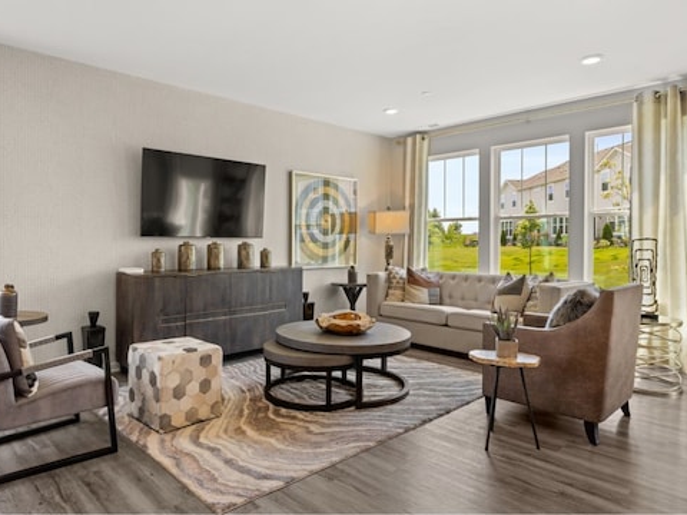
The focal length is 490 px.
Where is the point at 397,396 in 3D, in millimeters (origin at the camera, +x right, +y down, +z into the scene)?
(380, 988, 3450)

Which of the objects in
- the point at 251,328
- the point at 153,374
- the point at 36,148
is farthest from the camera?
the point at 251,328

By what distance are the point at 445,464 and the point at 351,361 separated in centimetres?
99

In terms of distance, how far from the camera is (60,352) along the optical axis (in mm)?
4107

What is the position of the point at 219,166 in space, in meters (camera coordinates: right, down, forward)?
(-1.26, -0.92, 4.96)

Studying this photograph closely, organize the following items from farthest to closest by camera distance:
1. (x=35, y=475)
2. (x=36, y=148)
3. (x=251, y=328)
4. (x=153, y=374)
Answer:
(x=251, y=328) > (x=36, y=148) > (x=153, y=374) > (x=35, y=475)

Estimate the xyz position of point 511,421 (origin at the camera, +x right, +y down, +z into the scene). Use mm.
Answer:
(1084, 1056, 3133)

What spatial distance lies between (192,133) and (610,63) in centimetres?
382

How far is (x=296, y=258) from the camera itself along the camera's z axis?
227 inches

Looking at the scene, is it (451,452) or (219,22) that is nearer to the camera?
(451,452)

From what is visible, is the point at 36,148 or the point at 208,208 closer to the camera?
the point at 36,148

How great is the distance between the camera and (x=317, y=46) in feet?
12.1

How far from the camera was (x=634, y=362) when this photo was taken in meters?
3.19

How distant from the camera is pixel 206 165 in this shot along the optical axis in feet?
15.9

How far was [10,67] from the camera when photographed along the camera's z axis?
3761 mm

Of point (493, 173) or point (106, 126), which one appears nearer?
point (106, 126)

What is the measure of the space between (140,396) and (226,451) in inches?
30.0

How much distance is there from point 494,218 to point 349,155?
2015 mm

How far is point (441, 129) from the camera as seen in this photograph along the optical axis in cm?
634

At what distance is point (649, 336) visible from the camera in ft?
14.5

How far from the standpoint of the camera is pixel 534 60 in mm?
3951

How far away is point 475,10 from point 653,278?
301 cm

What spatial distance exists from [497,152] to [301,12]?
3.46 meters
